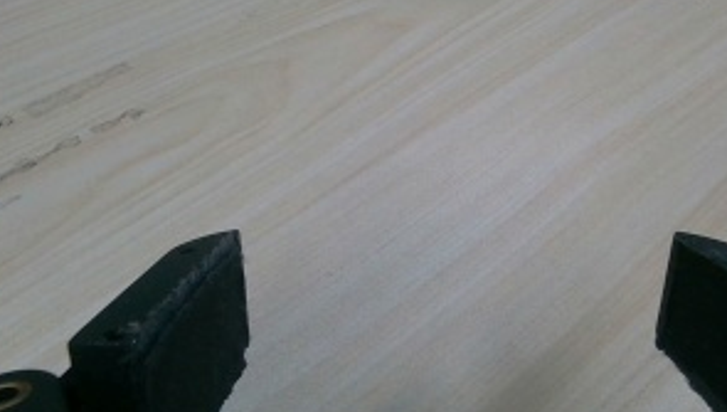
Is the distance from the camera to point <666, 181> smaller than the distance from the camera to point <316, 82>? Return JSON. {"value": true}
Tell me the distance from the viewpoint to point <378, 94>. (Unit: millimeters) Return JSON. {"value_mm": 206}
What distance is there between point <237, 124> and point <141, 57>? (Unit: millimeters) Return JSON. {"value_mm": 55}
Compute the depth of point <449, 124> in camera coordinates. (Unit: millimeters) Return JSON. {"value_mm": 197}
